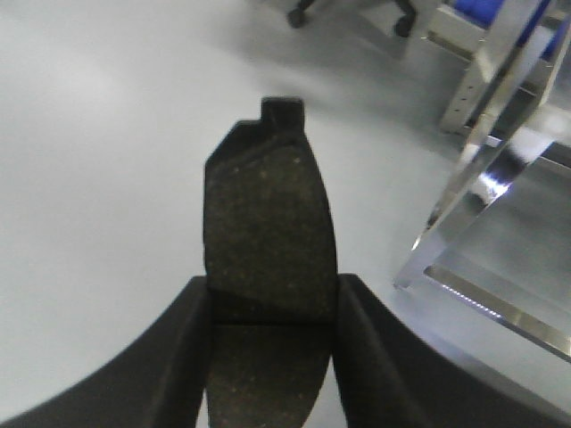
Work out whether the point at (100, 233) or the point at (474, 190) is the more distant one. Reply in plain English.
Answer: Ranking the point at (100, 233) and the point at (474, 190) by depth, the farther comes out as the point at (100, 233).
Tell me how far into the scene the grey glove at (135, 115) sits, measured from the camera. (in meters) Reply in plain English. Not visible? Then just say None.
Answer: None
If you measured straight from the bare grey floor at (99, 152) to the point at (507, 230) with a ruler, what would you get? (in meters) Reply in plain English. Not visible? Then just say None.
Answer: The direct distance between the bare grey floor at (99, 152) and the point at (507, 230) works out to 1.133 metres.
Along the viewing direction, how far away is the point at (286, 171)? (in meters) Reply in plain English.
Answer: The image puts the point at (286, 171) at a depth of 0.108 metres.
